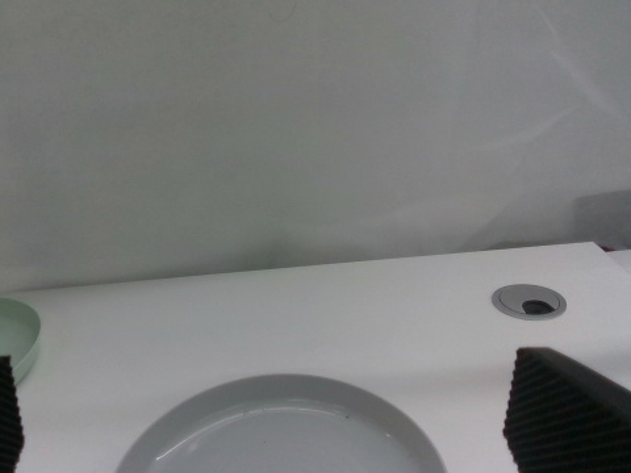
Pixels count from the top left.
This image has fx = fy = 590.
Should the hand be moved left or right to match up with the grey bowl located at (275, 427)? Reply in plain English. With respect to the fingers, the grey bowl located at (275, 427) is located on the right.
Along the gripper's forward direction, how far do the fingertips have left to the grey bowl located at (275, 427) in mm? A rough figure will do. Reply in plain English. The forward offset of the grey bowl located at (275, 427) from the gripper's fingertips along the gripper's pointing direction is 216 mm.
